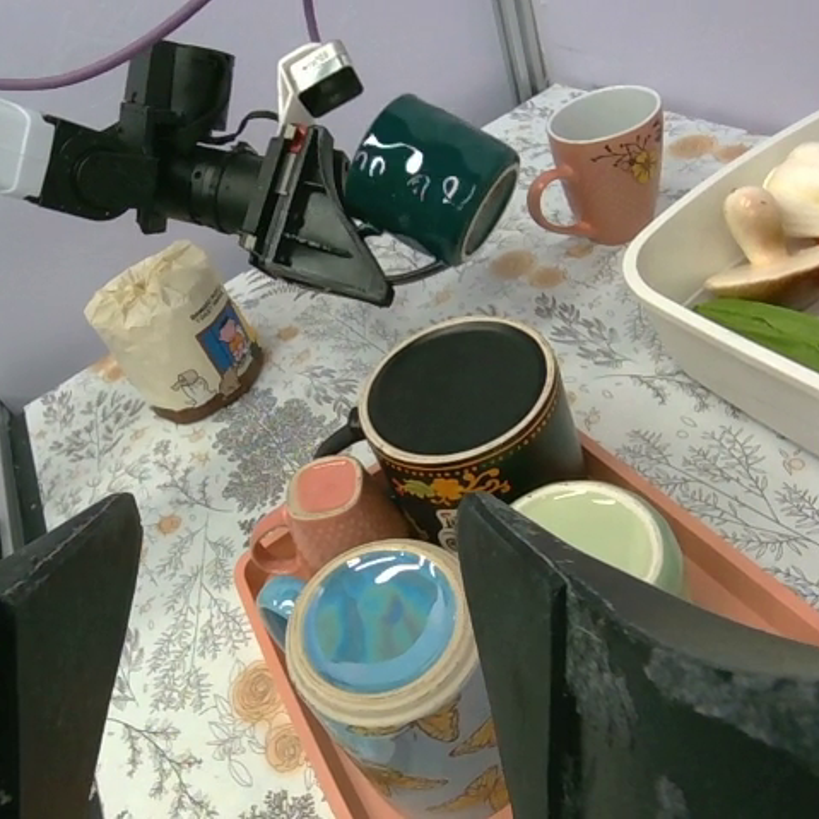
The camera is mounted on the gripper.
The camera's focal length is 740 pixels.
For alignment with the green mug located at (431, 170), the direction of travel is right.
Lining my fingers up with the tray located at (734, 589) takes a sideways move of 21.0 centimetres to the right.
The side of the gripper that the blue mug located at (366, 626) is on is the right.
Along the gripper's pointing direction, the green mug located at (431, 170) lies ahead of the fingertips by 32.3 centimetres.
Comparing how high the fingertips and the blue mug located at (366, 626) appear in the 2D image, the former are higher.
